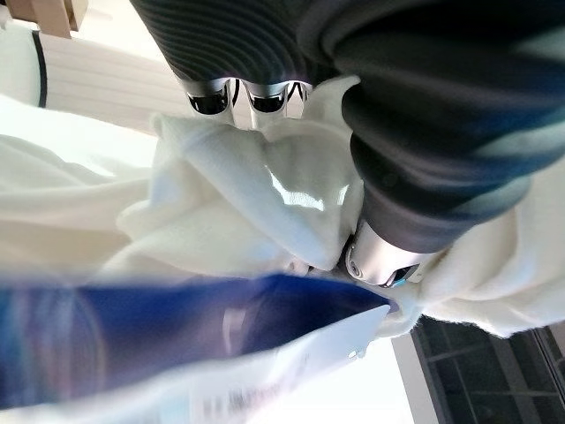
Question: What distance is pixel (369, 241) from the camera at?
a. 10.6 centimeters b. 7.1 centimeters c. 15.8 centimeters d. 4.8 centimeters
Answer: b. 7.1 centimeters

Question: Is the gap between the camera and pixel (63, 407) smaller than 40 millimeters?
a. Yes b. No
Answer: b. No

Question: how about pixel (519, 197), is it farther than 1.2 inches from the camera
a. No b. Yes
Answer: b. Yes

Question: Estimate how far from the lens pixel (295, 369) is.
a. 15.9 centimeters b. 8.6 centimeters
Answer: b. 8.6 centimeters

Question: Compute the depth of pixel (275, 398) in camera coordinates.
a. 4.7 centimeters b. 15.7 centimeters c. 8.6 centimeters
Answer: c. 8.6 centimeters

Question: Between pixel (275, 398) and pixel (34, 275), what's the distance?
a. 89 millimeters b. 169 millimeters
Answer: a. 89 millimeters

